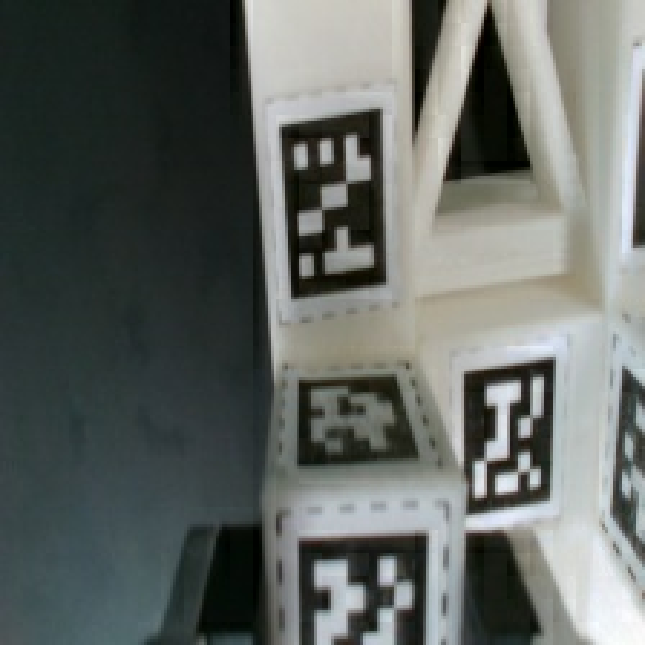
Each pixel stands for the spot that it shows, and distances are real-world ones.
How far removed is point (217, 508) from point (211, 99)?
10.4 centimetres

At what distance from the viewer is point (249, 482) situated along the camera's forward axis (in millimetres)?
211

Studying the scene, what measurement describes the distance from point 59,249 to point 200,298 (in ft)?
0.191

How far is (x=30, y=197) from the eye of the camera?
0.185m

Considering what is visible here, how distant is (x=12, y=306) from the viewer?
0.633 feet

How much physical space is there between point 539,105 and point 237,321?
12.9cm

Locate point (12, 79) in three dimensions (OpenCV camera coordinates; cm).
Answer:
(-12.3, -5.2, 17.7)

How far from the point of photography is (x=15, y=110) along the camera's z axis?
0.589 ft

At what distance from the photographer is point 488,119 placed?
18.7cm

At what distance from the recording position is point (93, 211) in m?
0.187

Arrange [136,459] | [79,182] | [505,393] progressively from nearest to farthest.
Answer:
[505,393] → [79,182] → [136,459]

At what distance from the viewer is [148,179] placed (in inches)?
7.33

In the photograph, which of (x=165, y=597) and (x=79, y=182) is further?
(x=165, y=597)

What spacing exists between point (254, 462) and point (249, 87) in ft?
0.307

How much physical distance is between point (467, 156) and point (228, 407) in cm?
12.0

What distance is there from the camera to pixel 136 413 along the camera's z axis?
0.203 m

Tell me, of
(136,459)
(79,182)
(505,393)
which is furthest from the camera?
(136,459)

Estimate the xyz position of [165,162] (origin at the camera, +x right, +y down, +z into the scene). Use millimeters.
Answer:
(-66, -35, 185)

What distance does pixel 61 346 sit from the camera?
0.646 ft

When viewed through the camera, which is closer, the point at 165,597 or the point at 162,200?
the point at 162,200

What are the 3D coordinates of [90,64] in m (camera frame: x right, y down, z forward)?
(-0.092, -0.055, 0.178)

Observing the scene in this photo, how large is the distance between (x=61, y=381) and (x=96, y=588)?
60 millimetres

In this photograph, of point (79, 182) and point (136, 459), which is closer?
point (79, 182)
